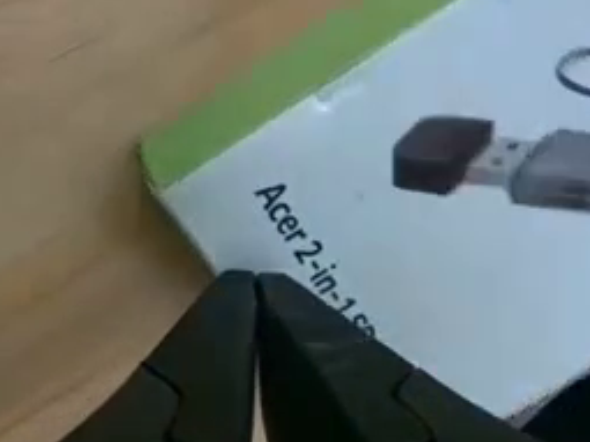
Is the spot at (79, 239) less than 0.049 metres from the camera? No.
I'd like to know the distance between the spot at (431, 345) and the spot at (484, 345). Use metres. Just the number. 0.010
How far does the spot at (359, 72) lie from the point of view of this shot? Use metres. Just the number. 0.107
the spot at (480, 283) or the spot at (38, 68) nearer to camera spot at (38, 68)
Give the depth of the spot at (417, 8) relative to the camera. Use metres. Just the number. 0.110
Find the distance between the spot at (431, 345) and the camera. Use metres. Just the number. 0.131
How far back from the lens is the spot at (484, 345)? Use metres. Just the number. 0.135
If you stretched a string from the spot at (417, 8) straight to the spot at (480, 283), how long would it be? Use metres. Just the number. 0.047
